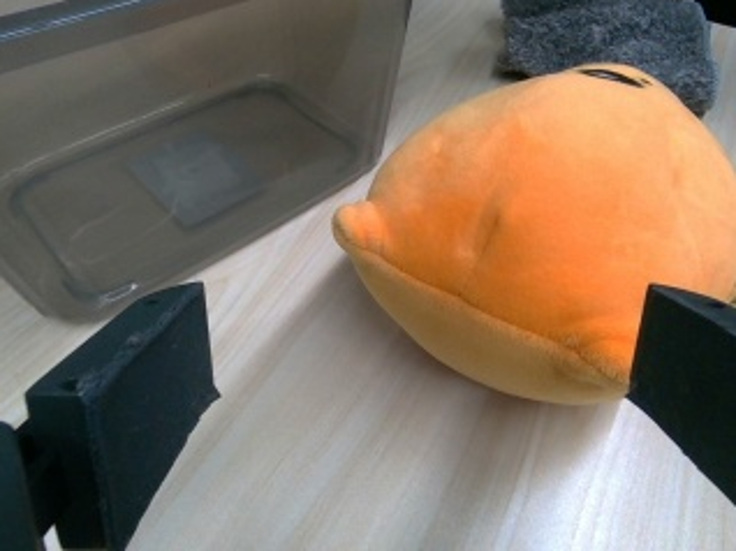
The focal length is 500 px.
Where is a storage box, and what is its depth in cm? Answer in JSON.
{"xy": [119, 128], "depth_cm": 16.6}
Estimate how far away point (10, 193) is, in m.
0.158
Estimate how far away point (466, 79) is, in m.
0.361
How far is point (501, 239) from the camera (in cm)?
14.4
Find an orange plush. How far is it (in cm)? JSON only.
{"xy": [556, 200], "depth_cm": 14.3}
